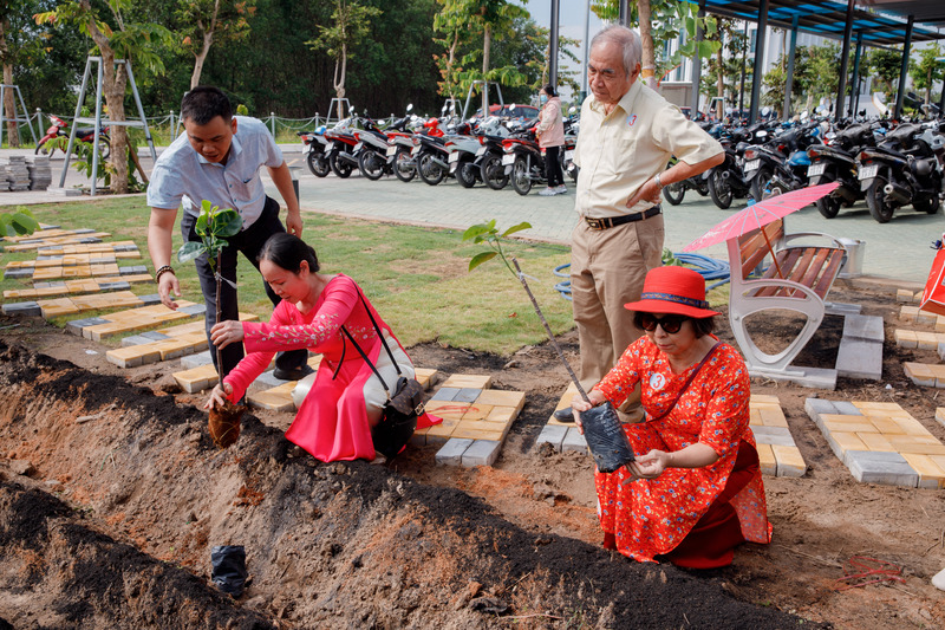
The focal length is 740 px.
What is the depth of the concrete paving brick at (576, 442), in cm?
335.5
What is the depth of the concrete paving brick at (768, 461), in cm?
315.4
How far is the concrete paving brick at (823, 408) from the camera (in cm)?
379.5
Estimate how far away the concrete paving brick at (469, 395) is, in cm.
391.6
